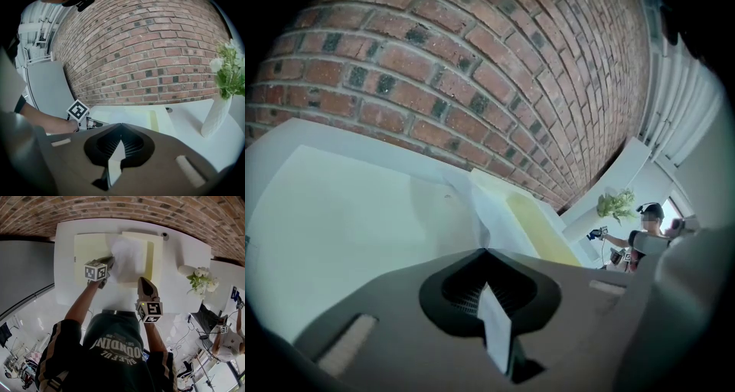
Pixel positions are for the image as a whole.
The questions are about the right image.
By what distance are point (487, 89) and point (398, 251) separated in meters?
0.329

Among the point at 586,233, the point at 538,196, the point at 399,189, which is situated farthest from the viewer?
the point at 538,196

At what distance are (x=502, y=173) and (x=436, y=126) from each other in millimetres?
273

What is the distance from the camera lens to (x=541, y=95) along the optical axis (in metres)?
0.252

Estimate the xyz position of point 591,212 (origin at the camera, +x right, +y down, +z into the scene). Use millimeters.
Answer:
(379, 69, 342)

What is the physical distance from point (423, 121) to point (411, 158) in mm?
86

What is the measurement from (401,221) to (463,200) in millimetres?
124

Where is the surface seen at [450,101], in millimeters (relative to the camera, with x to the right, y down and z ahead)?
(-79, -199, 199)

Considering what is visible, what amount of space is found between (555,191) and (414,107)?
883 millimetres

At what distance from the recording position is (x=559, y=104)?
287 mm

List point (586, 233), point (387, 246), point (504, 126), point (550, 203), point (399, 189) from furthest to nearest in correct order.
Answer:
point (550, 203) → point (586, 233) → point (504, 126) → point (399, 189) → point (387, 246)

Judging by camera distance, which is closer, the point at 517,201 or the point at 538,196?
the point at 517,201

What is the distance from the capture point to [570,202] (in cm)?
120.4

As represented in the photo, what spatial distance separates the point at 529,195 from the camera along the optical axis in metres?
0.324

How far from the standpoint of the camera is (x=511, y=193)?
0.305 metres

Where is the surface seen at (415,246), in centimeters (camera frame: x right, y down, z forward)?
(-8.4, 6.0, 11.2)

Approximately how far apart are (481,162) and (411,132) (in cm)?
20.8

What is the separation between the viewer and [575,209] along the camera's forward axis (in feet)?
3.508

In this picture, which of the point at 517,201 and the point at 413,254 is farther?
the point at 517,201

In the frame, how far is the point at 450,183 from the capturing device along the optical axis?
0.793 feet

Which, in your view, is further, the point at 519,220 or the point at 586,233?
the point at 586,233

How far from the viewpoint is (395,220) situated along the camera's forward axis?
0.117 m

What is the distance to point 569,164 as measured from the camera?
58.4 centimetres
